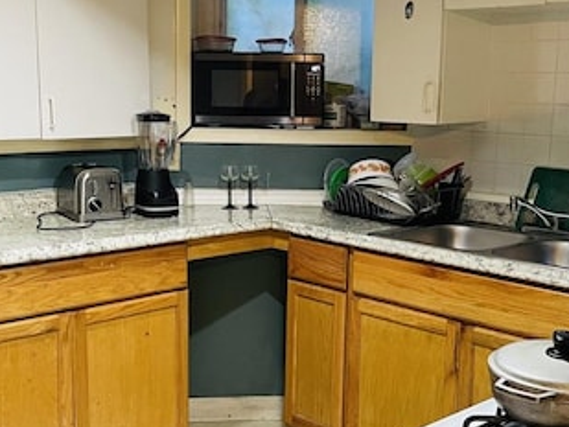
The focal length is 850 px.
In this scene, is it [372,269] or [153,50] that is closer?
[372,269]

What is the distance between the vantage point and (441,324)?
2703 millimetres

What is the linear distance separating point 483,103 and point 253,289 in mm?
1225

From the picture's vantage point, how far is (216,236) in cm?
304

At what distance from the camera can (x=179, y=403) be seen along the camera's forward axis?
9.91 feet

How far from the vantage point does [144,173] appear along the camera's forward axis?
319 centimetres

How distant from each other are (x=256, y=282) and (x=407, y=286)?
1006mm

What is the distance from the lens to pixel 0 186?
10.3ft

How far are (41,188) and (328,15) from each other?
1.44 m

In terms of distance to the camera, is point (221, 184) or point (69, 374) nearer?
point (69, 374)

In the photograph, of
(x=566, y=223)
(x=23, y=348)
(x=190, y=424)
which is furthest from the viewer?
(x=190, y=424)

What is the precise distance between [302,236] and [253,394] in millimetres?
940

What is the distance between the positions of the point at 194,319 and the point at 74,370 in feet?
3.09

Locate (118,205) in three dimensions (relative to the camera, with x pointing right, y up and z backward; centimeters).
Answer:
(-62, 3, -314)

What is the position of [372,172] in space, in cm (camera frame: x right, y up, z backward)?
(34, 16, -326)

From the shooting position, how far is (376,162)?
130 inches

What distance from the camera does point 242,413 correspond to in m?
3.68

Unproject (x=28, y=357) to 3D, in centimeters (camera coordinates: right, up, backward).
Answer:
(-79, -45, -259)

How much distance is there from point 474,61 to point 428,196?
0.54 meters

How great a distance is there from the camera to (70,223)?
9.81ft

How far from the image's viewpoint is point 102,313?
2741 mm

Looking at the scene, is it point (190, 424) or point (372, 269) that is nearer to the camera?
point (372, 269)

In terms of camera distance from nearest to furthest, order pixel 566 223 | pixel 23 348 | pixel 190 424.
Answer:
1. pixel 23 348
2. pixel 566 223
3. pixel 190 424
